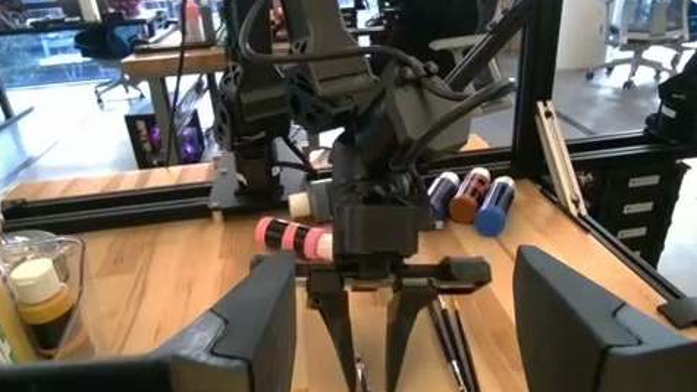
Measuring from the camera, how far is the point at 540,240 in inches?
20.18

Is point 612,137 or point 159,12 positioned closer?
point 612,137

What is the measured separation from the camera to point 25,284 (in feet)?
1.103

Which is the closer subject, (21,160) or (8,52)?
(21,160)

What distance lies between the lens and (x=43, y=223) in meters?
0.600

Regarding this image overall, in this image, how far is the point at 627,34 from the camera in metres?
3.753

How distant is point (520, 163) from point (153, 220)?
489 millimetres

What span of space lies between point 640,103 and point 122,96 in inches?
162.90

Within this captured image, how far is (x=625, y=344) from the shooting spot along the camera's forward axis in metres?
0.064

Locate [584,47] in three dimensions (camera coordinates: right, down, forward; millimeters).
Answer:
(1958, -1228, 3904)

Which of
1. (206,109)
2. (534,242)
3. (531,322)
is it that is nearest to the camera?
(531,322)

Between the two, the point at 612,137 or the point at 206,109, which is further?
the point at 206,109

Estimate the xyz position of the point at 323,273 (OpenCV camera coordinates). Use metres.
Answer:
(-0.019, 0.060, 0.368)

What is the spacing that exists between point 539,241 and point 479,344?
177 mm

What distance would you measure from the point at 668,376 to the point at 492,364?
0.343 meters

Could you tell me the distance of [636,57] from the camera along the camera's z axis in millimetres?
3760

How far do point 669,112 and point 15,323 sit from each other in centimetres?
79.4

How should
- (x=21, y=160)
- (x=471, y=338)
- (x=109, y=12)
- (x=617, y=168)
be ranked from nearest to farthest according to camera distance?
(x=471, y=338), (x=617, y=168), (x=21, y=160), (x=109, y=12)

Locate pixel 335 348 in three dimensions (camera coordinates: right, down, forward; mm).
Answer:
(-10, 117, 365)

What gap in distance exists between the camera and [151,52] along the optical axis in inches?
72.46

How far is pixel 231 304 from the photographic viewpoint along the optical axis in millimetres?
79

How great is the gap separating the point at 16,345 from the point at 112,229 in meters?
0.278

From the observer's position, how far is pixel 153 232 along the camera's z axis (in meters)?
0.587
